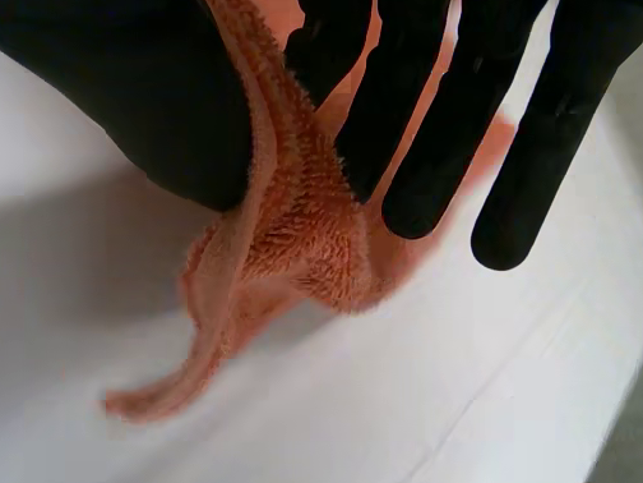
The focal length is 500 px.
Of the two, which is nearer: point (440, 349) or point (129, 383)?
point (129, 383)

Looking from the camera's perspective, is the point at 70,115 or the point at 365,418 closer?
the point at 70,115

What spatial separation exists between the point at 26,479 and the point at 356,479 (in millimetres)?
154

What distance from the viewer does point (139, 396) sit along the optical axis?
0.202 m

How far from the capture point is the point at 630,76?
58.9cm

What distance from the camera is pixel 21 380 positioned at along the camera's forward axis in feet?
0.603

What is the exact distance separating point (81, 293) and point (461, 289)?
0.797 ft

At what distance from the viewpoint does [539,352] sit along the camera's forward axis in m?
0.391

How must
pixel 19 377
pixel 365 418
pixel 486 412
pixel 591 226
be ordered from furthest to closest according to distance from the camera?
pixel 591 226 > pixel 486 412 > pixel 365 418 > pixel 19 377

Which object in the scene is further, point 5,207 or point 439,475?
point 439,475

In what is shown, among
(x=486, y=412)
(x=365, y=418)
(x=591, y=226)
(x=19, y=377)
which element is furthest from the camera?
(x=591, y=226)

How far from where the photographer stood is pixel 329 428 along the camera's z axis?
0.259 m

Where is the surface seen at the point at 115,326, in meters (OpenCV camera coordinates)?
(-0.083, 0.034, 0.206)

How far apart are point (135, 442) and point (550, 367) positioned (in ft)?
1.070

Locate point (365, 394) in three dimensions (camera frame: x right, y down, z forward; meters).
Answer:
(0.025, 0.085, 0.278)

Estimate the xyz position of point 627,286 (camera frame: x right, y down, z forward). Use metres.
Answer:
(0.337, 0.050, 0.533)

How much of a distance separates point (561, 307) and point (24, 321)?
40.3cm

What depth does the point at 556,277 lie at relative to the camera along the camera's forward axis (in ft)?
1.435

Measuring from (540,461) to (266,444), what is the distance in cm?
24.1

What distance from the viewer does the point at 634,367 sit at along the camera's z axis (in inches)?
19.93

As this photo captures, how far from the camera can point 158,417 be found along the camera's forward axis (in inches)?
8.05

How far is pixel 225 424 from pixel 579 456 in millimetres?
327

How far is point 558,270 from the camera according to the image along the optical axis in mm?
443
